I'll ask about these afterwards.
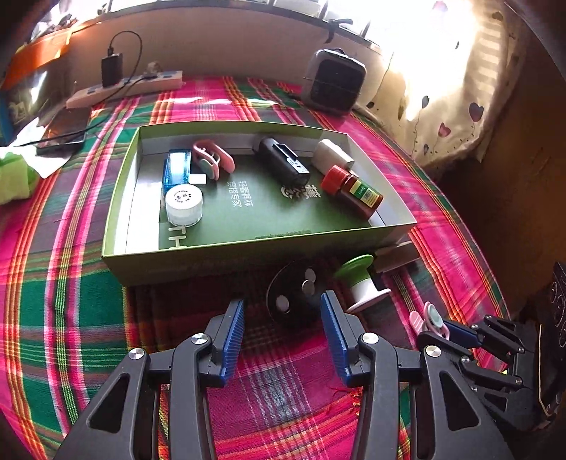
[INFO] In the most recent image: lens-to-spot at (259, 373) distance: 10.8 centimetres
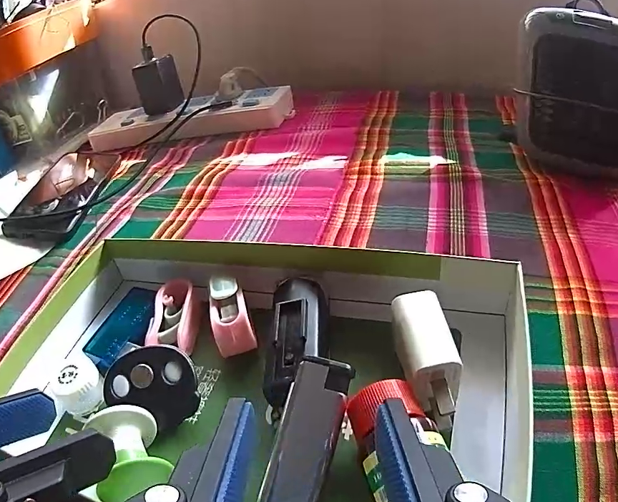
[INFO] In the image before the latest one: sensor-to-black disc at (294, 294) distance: 12.2 centimetres
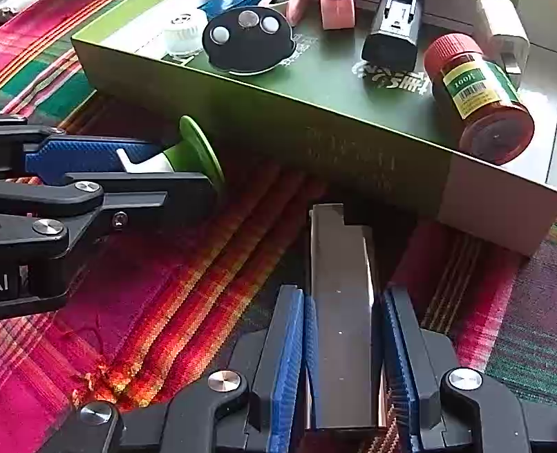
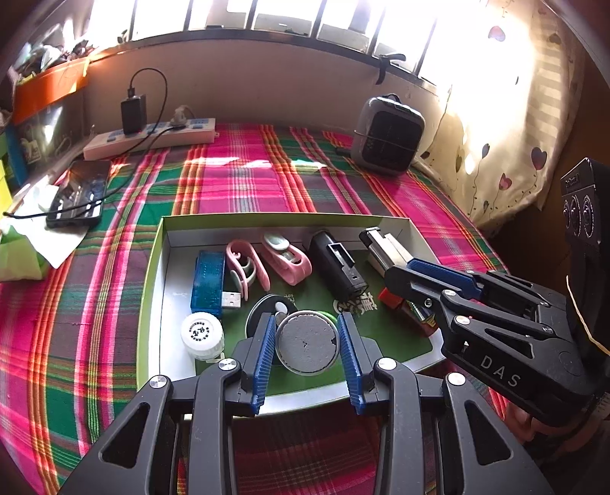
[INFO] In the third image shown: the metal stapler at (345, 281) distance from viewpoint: 12.3 centimetres
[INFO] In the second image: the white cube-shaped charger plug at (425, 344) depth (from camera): 16.0 centimetres
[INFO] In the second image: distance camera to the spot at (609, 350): 18.1 centimetres
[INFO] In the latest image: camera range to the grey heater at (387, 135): 33.5 centimetres
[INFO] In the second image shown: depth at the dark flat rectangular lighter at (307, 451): 14.6 centimetres
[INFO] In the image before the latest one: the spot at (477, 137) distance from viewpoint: 13.7 centimetres
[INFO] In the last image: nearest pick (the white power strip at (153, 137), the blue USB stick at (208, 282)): The blue USB stick
